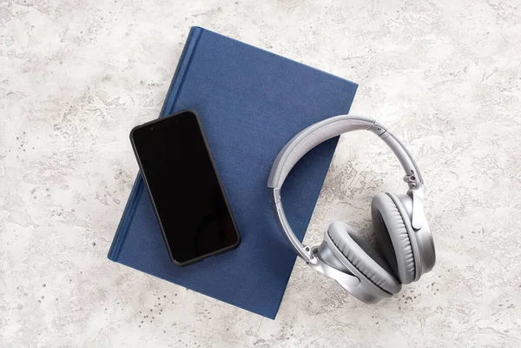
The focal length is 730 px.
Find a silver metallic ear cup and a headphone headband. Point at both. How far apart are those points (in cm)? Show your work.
Silver metallic ear cup: at (394, 234), depth ≈ 74.4 cm
Headphone headband: at (314, 141), depth ≈ 75.4 cm
Offset across the image ≈ 12.4 cm
Depth offset = 75.4 - 74.4 = 1.0 cm
Straight-line distance = sqrt(offset across the image^2 + depth offset^2) = sqrt(12.4^2 + 1.0^2) = 12.4 cm
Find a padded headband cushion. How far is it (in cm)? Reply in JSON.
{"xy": [311, 143], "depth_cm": 75.2}
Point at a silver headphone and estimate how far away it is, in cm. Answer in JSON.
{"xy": [385, 216], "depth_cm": 75.3}
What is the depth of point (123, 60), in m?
0.89
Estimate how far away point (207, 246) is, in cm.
77.1
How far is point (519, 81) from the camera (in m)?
0.89
